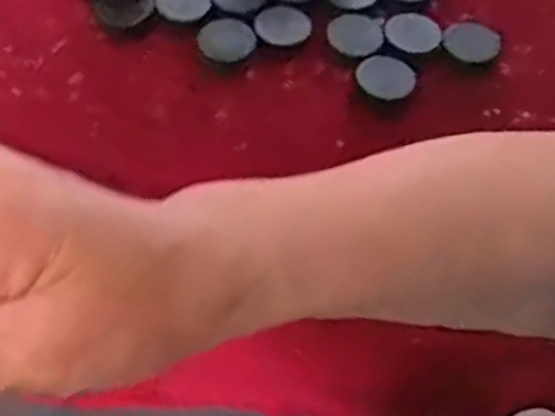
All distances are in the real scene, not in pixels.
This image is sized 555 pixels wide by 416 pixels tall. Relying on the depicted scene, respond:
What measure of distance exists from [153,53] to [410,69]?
14.5 centimetres

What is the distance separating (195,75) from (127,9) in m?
0.061

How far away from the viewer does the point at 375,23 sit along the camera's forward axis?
0.492 m

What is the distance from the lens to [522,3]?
51.9 cm

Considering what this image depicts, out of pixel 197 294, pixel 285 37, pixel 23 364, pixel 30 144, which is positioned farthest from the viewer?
pixel 285 37

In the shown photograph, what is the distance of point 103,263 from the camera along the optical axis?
22.3cm

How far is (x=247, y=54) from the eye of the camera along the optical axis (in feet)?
1.567

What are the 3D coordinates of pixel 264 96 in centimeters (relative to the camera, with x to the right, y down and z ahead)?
(-0.7, -6.1, 46.2)

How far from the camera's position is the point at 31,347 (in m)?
0.208

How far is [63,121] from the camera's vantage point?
1.453 ft

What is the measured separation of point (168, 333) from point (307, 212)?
0.089 meters

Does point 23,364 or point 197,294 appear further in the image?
point 197,294

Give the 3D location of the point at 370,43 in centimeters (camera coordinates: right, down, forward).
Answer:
(5.3, -9.4, 48.1)

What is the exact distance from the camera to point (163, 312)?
23.2 cm

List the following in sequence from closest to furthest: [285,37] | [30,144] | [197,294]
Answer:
[197,294] < [30,144] < [285,37]

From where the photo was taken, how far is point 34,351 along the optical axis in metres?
0.209

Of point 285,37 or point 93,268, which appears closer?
point 93,268

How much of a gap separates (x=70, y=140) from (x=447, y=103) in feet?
0.663

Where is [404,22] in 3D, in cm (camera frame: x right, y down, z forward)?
(7.4, -10.9, 49.3)

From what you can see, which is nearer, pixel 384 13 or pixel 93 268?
pixel 93 268

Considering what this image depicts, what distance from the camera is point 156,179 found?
1.460 ft

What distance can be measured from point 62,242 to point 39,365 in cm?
3.1
